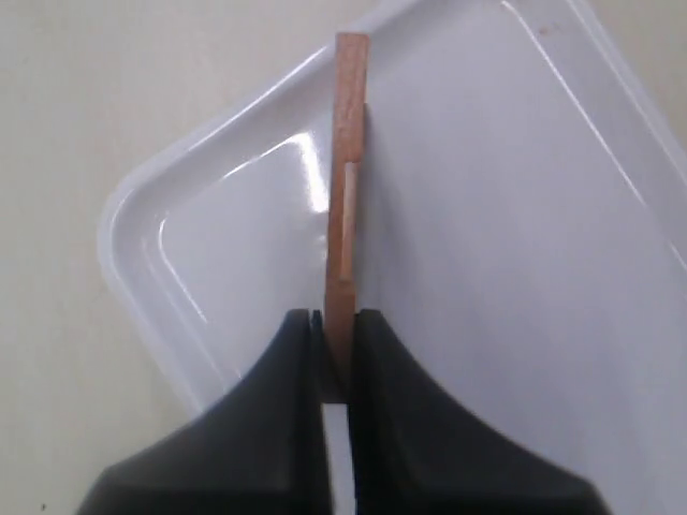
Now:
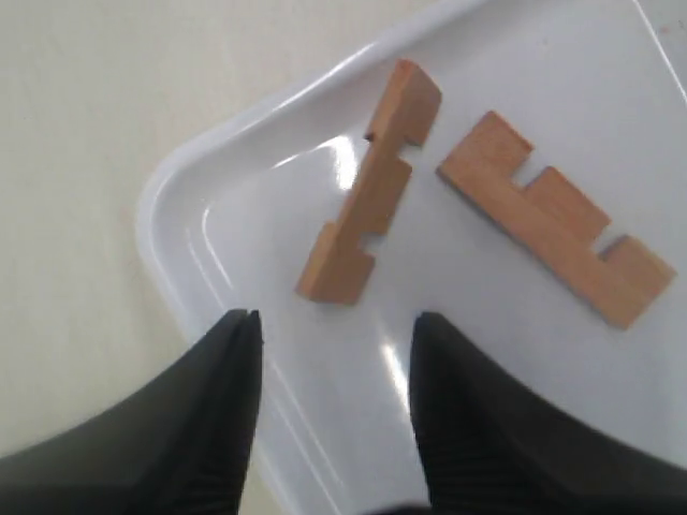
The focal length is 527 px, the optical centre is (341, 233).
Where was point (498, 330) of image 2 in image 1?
[434, 305]
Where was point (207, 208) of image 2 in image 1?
[162, 223]
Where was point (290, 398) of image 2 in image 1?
hidden
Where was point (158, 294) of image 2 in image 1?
[122, 309]
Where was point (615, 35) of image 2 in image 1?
[500, 38]
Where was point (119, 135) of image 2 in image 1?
[73, 167]
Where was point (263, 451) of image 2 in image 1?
hidden
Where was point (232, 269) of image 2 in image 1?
[189, 278]
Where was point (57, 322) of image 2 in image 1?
[29, 346]
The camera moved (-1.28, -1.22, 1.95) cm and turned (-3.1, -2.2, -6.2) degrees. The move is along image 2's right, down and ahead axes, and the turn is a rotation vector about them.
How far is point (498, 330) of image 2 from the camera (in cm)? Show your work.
In image 1: (434, 305)
Lens distortion: small
Corrected for the turn = (434, 305) rotated by (3.1, 2.2, 6.2) degrees = (447, 287)
Parallax in x = 447 - 498 = -51 px
Pixels from centre = 447 - 341 = 106 px
Depth = (focal length × move right - pixels from centre × move ahead) / parallax = (527 × (-1.28) - 106 × 1.95) / (-51) = (-674.56 - 206.7) / (-51) = -881.26 / (-51) = 17.3 cm
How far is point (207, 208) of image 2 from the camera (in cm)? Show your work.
In image 1: (162, 223)
Lens distortion: small
Corrected for the turn = (162, 223) rotated by (3.1, 2.2, 6.2) degrees = (187, 177)
Parallax in y = 177 - 208 = -31 px
Pixels from centre = 177 - 233 = -56 px
Depth = (focal length × move down - pixels from centre × move ahead) / parallax = (527 × (-1.22) - (-56) × 1.95) / (-31) = (-642.94 - (-109.2)) / (-31) = -533.74 / (-31) = 17.2 cm
